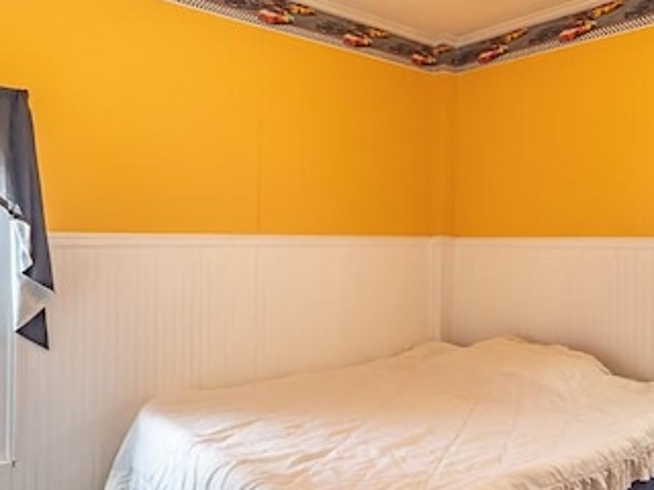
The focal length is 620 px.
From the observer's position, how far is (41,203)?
2506 mm

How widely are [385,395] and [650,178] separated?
180 centimetres

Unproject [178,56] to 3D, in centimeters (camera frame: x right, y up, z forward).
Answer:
(-72, 92, 302)

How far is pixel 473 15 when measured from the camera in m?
3.73

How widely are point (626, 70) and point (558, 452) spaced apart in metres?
2.22

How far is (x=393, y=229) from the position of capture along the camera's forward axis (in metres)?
4.01

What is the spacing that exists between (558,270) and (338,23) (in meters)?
1.94

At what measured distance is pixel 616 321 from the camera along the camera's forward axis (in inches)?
133

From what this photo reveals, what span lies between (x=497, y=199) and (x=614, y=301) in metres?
0.97

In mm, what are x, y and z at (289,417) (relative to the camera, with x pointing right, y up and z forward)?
(-157, -716, 2533)

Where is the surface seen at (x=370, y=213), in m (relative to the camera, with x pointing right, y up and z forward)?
(0.27, 0.19, 3.89)

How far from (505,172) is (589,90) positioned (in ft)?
2.22

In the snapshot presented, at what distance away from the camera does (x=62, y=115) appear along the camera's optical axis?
8.71ft

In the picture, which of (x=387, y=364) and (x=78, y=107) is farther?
(x=387, y=364)

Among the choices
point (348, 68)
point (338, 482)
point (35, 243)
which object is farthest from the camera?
point (348, 68)

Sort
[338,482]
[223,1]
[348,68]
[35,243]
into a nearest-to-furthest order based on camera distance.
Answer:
[338,482] < [35,243] < [223,1] < [348,68]

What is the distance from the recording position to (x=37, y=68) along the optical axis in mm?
2595

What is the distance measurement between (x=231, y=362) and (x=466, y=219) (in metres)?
1.91

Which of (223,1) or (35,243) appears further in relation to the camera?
(223,1)

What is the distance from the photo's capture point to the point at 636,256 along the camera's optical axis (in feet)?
10.9

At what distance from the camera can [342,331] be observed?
369 cm

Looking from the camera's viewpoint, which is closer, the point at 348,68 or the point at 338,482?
the point at 338,482

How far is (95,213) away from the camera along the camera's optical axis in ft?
9.01
